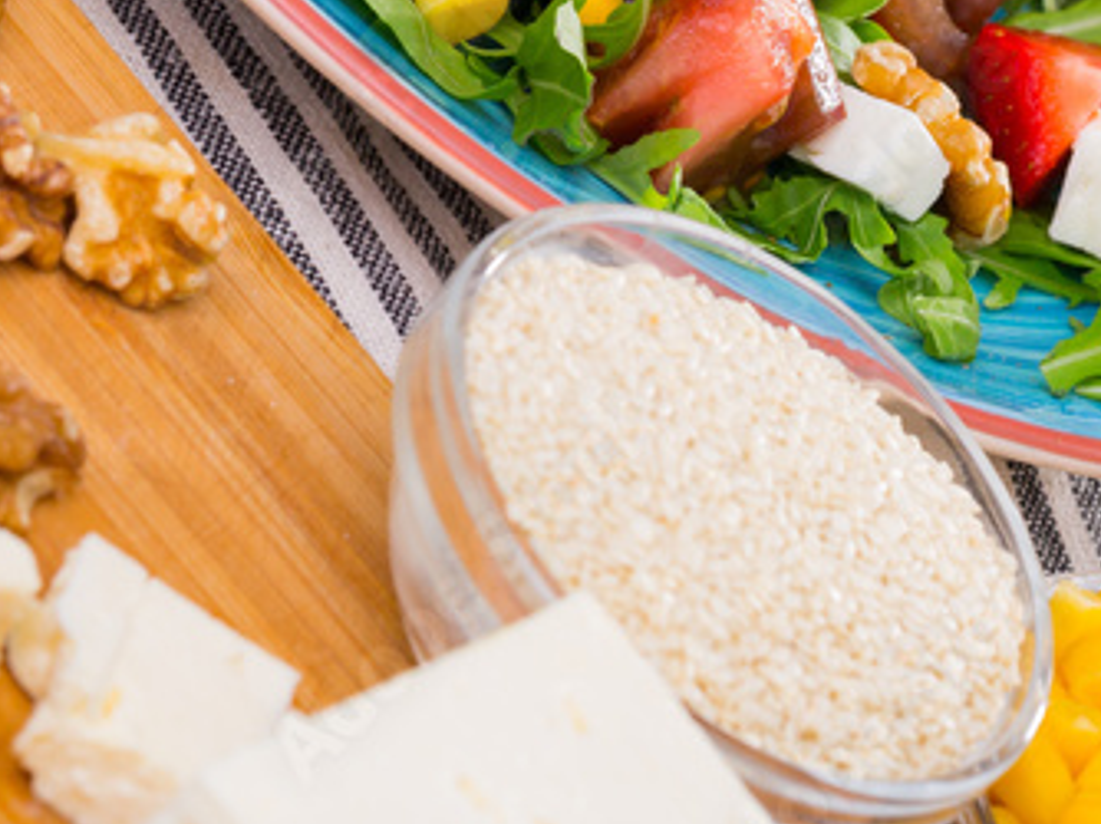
| camera range to the glass bowl of sesame seeds located at (x=720, y=515) (mm) | 322 |
| the feta cheese cube located at (x=136, y=693) depth (from camera) (mm) | 301 |
| the glass bowl of sesame seeds located at (x=720, y=515) len (mm) | 76 |
| 3D dist the glass bowl of sesame seeds located at (x=720, y=515) to the feta cheese cube located at (x=136, y=693) (mm) | 62 |
